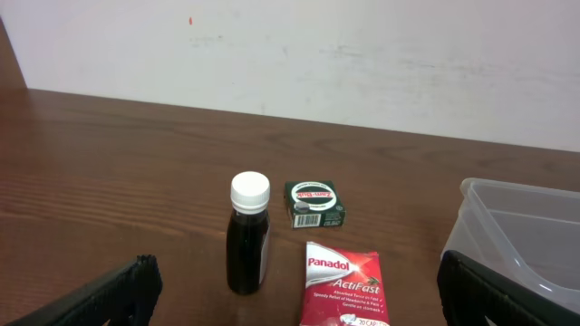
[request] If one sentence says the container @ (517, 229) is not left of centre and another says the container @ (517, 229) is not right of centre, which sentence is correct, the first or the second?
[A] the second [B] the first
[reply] [B] the first
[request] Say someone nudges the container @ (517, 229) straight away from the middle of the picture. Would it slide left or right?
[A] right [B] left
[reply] [A] right
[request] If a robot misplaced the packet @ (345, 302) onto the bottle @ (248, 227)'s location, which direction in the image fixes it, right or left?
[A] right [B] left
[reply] [A] right
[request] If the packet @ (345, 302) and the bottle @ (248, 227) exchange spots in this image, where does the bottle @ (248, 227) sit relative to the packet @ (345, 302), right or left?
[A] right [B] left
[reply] [A] right
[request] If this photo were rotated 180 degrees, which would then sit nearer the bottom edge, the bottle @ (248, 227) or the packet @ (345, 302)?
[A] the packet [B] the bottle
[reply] [B] the bottle
